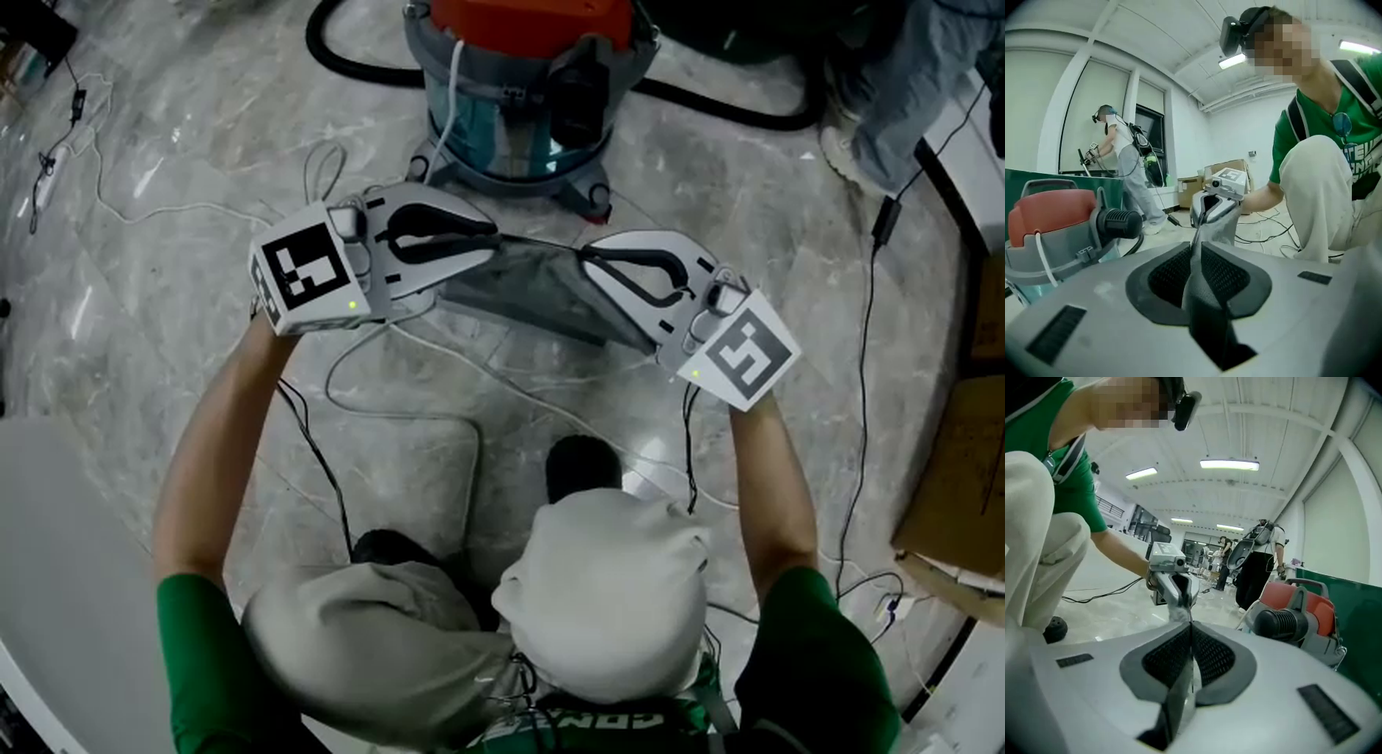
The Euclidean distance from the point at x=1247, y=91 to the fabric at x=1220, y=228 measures 10.8 ft.
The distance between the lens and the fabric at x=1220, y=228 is 0.6 ft.
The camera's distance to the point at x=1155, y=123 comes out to 6.4 ft.
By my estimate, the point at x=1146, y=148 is 3.7 ft from the camera.
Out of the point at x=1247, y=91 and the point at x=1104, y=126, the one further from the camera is the point at x=1247, y=91.
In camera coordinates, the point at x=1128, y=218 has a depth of 0.5 ft.
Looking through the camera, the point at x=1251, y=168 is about 8.4 ft away.
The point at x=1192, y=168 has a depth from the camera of 7.7 ft.
